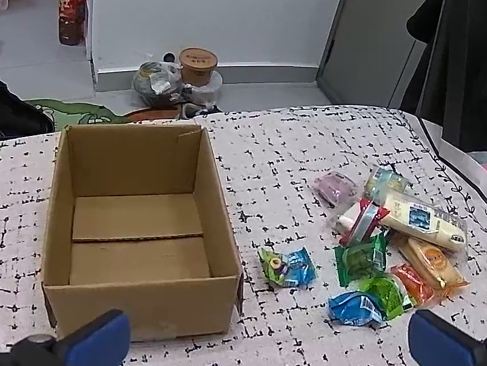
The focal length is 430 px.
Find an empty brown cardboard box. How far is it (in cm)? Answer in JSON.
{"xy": [137, 288], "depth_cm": 29.5}
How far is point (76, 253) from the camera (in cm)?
40.9
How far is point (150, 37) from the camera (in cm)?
140.3
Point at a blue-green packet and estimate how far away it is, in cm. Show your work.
Position in the image: (289, 268)
Opposite edges: (262, 267), (314, 269)
Size in the image = sqrt((314 - 262)^2 + (269 - 267)^2) = 52 px
Actual size: about 5.6 cm
Depth = focal length * actual size / size in the image = 430 * 5.6 / 52 = 46.3 cm
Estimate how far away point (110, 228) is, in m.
0.442
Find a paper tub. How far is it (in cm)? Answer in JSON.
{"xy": [199, 64], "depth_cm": 138.0}
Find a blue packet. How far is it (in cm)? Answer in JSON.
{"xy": [352, 308], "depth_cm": 40.7}
